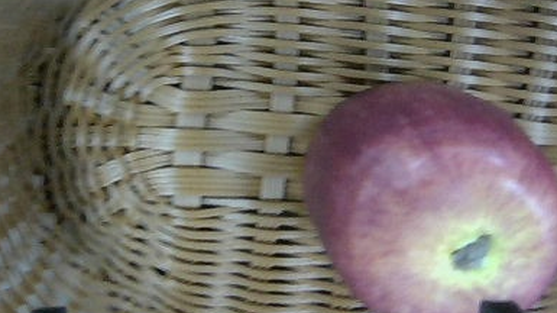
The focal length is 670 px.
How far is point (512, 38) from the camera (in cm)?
24.0
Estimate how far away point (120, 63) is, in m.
0.236
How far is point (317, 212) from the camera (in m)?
0.207
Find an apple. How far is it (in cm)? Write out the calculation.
Location: (437, 206)
Endpoints: (329, 254), (541, 153)
Size in the image = √((541 - 329)² + (254 - 153)²) = 235 px
Physical size ≈ 6.6 cm
Distance = focal length · physical size / size in the image = 670 · 6.6 / 235 = 18.8 cm
